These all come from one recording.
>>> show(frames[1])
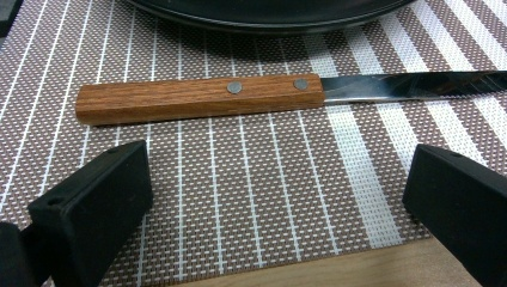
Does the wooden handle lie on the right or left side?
left

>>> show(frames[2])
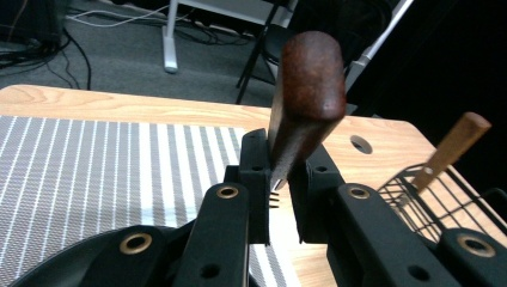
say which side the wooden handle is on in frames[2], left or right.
right

